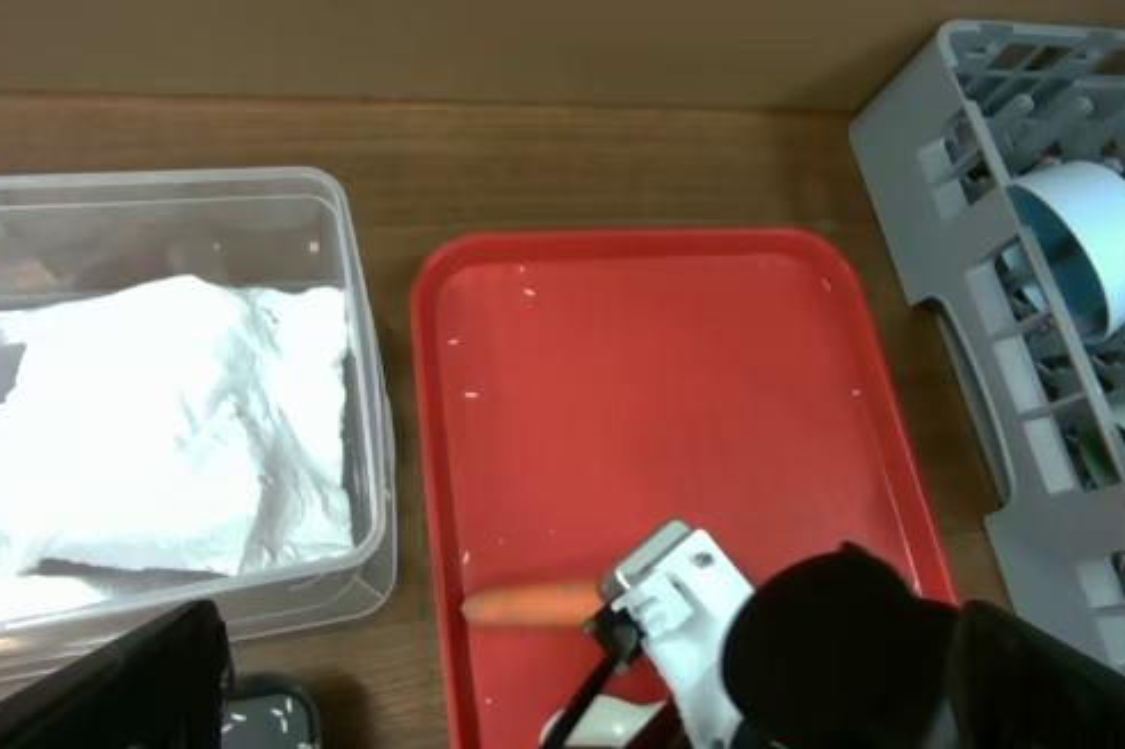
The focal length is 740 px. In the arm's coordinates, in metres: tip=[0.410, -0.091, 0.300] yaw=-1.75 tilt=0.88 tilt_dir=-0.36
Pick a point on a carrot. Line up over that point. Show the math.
Carrot: pixel (551, 603)
Going straight down, the gripper lands at: (462, 678)
Offset right in the picture ≈ 0.042 m
Offset up in the picture ≈ 0.036 m
Picture right, in the arm's axes = (cos(yaw), sin(yaw)) = (cos(-1.75), sin(-1.75)) = (-0.178, -0.984)
Picture up, in the arm's axes = (-sin(yaw), cos(yaw)) = (0.984, -0.178)
Move = offset right × picture right + offset up × picture up = 0.042 × (-0.178, -0.984) + 0.036 × (0.984, -0.178) = (0.028, -0.048) m
Target = tip + move = (0.410, -0.091) + (0.028, -0.048) = (0.438, -0.139) m
Distance to move = √(0.028² + (-0.048)²) = 0.056 m
Lined up to begin with (within 0.02 m)? 0.056 ≥ 0.02, so no
